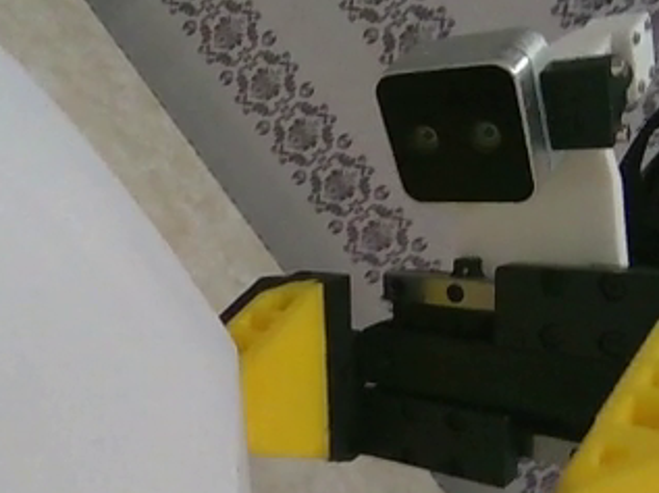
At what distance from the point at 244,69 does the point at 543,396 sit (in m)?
0.614

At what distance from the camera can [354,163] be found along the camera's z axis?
788mm

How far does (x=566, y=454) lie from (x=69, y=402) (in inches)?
8.18

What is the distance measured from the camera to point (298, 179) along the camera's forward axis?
0.807m

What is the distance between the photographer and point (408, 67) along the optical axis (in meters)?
0.234

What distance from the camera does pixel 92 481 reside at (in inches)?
2.32

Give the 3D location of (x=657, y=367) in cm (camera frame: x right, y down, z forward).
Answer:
(7.0, 2.6, 18.2)

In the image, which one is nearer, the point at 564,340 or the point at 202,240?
the point at 564,340

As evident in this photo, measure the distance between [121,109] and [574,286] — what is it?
1.788 feet

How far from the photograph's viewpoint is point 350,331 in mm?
269

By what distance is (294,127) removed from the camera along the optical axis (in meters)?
0.797

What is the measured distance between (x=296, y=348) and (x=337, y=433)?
3.9 cm

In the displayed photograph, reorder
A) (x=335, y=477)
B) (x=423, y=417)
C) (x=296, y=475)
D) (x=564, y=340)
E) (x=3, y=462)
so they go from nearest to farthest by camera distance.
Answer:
(x=3, y=462) < (x=564, y=340) < (x=423, y=417) < (x=296, y=475) < (x=335, y=477)

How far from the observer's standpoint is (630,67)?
229 mm

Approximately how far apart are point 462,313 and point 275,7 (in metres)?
0.578

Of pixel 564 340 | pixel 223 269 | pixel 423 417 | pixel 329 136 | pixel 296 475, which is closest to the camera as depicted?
pixel 564 340

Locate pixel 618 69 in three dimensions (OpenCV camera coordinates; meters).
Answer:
(0.072, -0.044, 0.222)

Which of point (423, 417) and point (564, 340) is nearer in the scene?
point (564, 340)

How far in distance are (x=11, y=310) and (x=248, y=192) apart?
76.3 cm

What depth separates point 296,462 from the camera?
602 millimetres

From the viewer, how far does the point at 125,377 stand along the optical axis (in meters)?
0.074

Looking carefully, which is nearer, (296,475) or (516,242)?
(516,242)

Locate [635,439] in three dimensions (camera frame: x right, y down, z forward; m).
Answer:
(0.059, 0.038, 0.163)
